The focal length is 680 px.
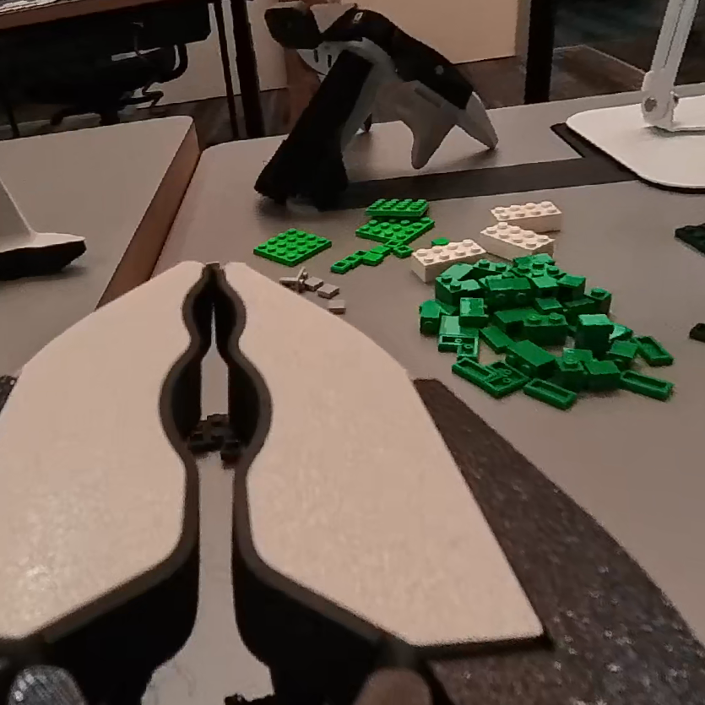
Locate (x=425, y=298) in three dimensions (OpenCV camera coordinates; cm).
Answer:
(3.0, -2.8, 33.5)

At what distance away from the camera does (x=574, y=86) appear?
3209mm

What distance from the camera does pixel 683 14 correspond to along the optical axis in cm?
44.4

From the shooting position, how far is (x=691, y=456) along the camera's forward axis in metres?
0.244

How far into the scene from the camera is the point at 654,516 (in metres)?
0.223

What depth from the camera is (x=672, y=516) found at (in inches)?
8.78

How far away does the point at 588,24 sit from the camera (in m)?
3.810

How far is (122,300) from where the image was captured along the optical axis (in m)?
0.106

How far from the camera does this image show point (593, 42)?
150.34 inches

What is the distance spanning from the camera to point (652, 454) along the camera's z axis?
0.244 metres
